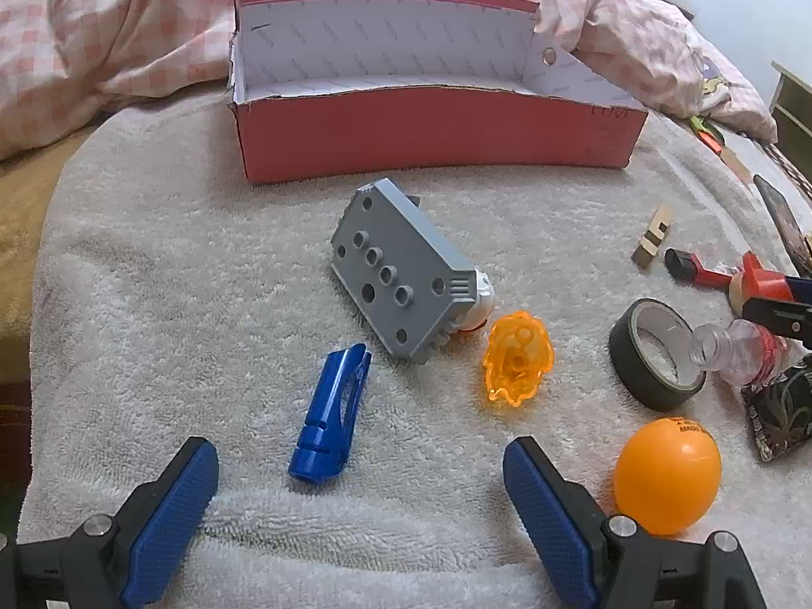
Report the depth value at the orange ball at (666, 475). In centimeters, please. 8.8cm
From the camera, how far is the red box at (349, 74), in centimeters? 30.6cm
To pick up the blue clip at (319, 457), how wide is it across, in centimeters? 1.5cm
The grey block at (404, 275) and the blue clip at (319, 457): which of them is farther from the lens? The grey block
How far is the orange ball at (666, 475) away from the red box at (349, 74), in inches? 14.1in
